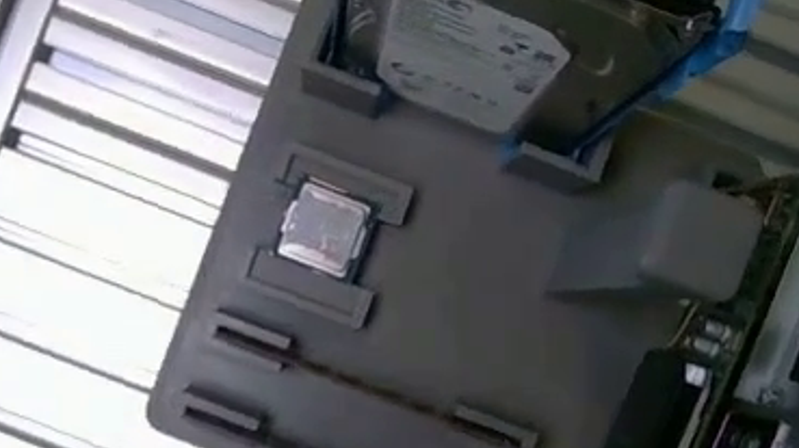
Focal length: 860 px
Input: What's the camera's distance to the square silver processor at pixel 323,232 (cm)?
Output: 35.8 cm.
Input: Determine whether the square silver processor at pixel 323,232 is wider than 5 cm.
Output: No.
